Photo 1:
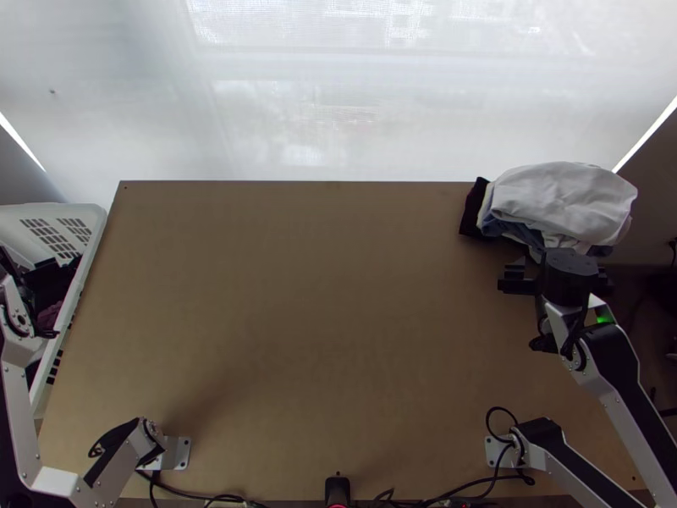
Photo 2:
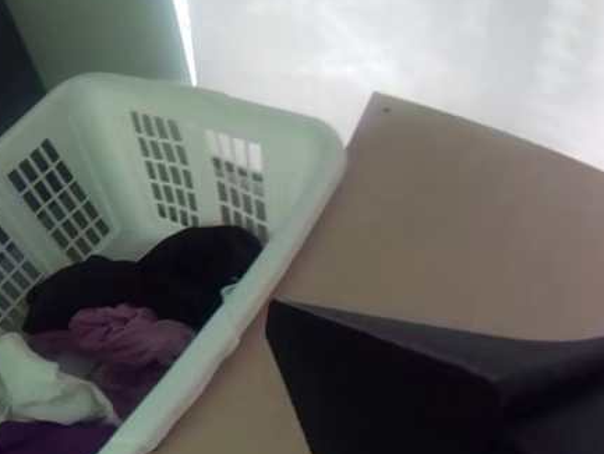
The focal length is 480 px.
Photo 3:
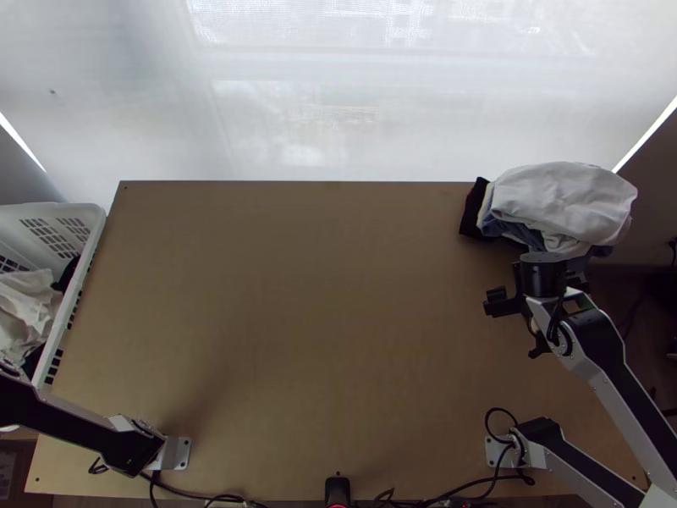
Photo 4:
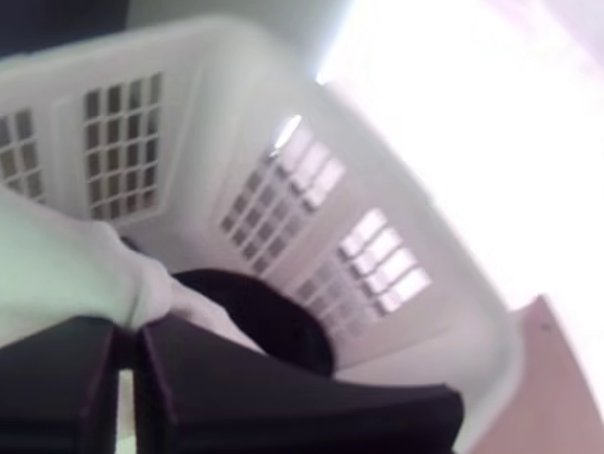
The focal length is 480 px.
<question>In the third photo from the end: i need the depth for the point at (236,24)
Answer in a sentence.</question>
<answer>The picture puts the point at (236,24) at a depth of 29 inches.</answer>
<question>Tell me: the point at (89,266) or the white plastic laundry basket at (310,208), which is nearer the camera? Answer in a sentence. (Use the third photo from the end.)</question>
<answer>Looking at the point at (89,266) and the white plastic laundry basket at (310,208), what sits nearer the lens is the white plastic laundry basket at (310,208).</answer>
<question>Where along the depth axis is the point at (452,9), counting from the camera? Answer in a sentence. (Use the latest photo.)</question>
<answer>Seen from the camera, the point at (452,9) lies at a depth of 21 inches.</answer>
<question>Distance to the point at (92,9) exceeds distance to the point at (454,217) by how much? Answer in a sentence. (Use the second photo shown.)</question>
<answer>Relative to the point at (454,217), the point at (92,9) is further back by 16 inches.</answer>
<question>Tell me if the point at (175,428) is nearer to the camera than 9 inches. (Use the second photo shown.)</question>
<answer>No</answer>
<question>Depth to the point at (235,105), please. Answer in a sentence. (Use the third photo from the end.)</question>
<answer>The estimated depth of the point at (235,105) from the camera is 20 inches.</answer>
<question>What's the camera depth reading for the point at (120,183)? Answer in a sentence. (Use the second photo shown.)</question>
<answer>From the lens, the point at (120,183) is about 26 inches away.</answer>
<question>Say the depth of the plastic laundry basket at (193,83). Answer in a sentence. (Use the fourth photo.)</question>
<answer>The range from the camera to the plastic laundry basket at (193,83) is 17 inches.</answer>
